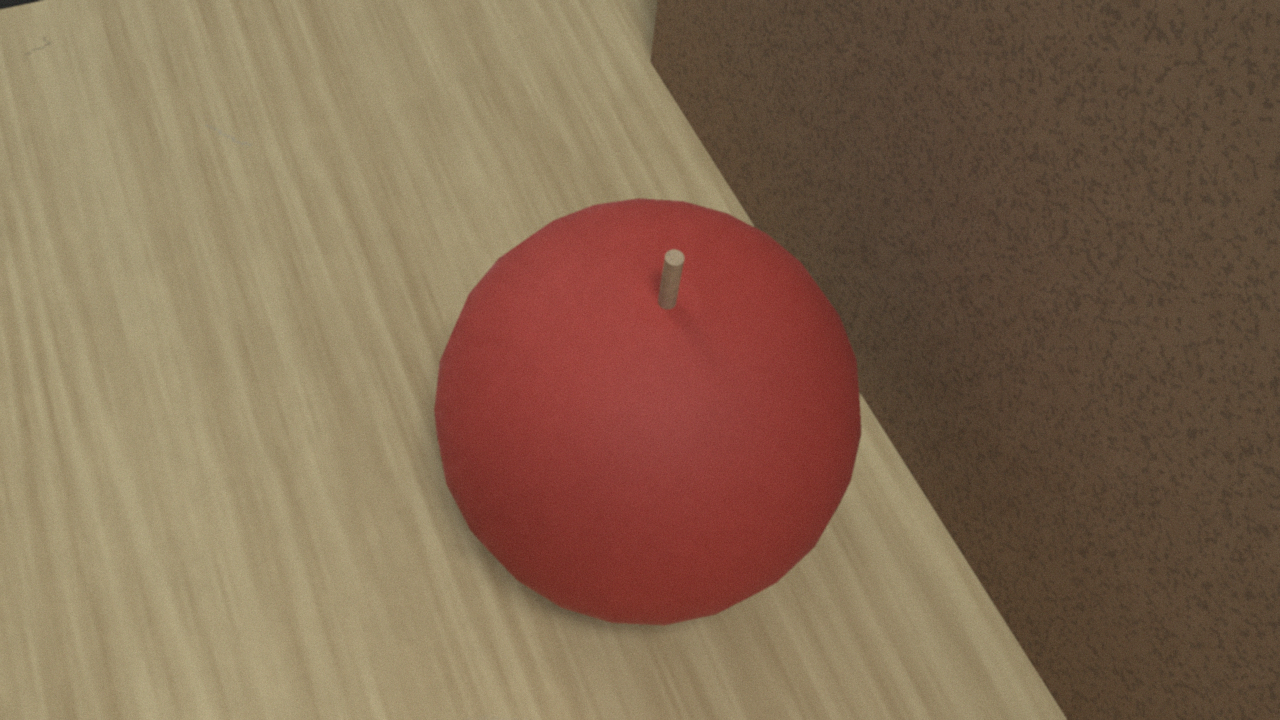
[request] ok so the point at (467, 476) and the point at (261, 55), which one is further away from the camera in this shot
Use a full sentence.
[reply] Out of the point at (467, 476) and the point at (261, 55), the one further from the camera is the point at (261, 55).
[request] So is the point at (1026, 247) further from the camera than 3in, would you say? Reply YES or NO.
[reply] YES
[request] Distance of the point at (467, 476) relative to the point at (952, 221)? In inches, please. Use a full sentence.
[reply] The segment joining the point at (952, 221) and the point at (467, 476) has a length of 3.1in.
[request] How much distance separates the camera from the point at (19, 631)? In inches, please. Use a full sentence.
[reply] Along the camera's viewing axis, the point at (19, 631) is 8.2in out.
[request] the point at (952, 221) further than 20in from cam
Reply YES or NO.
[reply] NO
